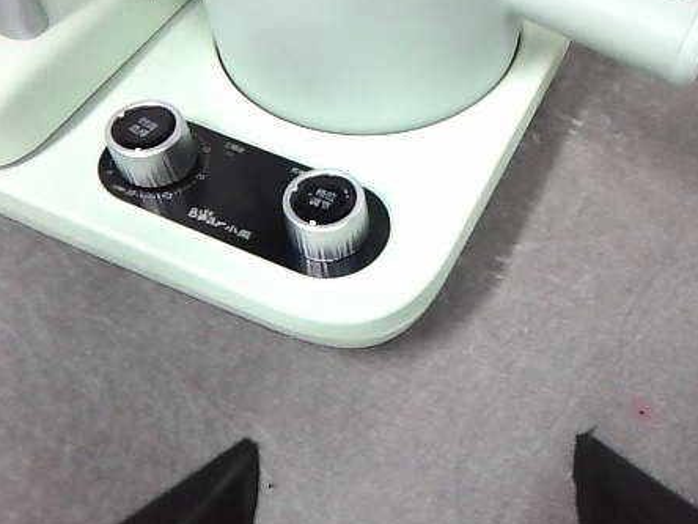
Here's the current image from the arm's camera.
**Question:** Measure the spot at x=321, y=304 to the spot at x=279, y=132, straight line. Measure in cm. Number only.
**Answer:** 9.5

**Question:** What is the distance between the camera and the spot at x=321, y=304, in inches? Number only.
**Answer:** 10.9

